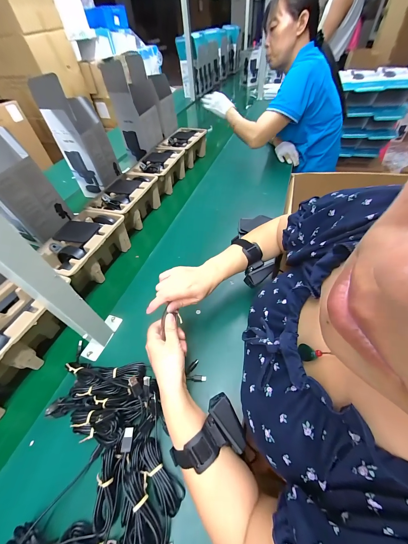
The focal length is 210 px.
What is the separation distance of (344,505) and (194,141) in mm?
1067

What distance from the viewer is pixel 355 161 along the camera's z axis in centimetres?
134.7

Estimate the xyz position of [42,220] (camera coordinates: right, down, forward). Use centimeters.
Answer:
(-49.9, -15.9, 65.1)

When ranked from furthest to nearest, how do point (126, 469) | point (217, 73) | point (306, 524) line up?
point (217, 73) > point (126, 469) > point (306, 524)

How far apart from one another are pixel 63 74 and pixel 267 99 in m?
1.450

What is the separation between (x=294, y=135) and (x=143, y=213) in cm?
69.7

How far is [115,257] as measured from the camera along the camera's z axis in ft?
2.133

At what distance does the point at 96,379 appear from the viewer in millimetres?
376

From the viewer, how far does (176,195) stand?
34.05 inches

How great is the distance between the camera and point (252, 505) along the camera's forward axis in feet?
0.807

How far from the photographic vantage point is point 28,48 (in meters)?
1.351

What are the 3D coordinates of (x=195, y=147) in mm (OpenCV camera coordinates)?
(-38, -564, 956)

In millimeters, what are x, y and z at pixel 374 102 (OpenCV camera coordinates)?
(905, -899, 1120)

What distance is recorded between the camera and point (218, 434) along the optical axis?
0.947ft

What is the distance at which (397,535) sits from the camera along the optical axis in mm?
123

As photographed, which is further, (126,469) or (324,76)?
(324,76)

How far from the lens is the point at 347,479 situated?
15.6 centimetres

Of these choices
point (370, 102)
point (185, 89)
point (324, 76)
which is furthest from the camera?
point (185, 89)

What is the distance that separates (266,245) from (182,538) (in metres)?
0.467

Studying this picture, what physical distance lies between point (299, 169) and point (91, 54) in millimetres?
2064

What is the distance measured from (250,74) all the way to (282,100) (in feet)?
4.854

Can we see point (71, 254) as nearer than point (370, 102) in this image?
Yes

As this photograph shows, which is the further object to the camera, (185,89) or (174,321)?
(185,89)
